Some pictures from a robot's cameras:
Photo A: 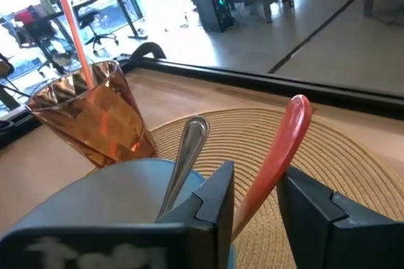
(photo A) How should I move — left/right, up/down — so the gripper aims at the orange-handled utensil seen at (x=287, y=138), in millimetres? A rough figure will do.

8 millimeters to the right / 21 millimeters up.

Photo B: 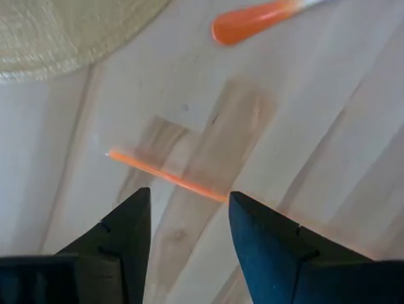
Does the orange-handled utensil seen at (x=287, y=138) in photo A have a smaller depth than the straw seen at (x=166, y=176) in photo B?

Yes.

